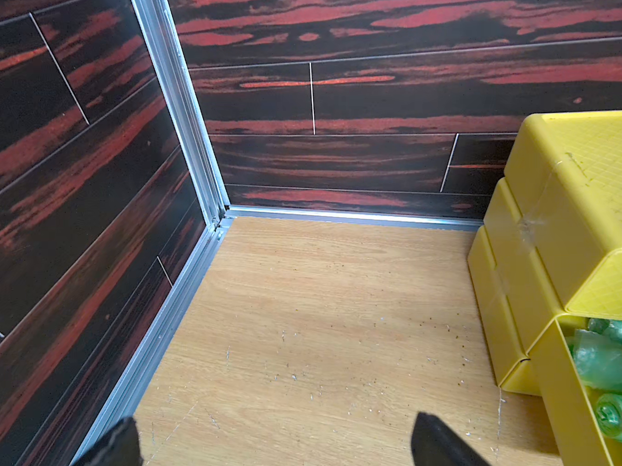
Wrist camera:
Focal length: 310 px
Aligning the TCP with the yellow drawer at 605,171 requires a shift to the right.
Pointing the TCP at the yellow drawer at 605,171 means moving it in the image up.
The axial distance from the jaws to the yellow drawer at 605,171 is 0.20 m.
